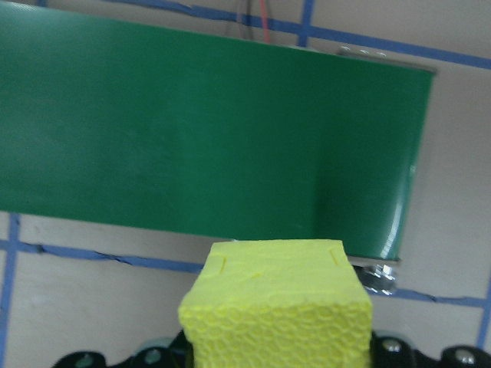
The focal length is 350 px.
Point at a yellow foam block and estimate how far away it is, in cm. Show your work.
Location: (270, 303)
Edges: (181, 303), (370, 303)
Size in the image = 370 − 181 = 189 px
Physical size ≈ 6.4 cm
Distance from the camera = focal length × physical size ÷ size in the image = 350 × 6.4 ÷ 189 = 11.9 cm
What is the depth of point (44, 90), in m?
0.256
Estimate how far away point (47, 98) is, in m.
0.256
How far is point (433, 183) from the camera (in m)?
0.352
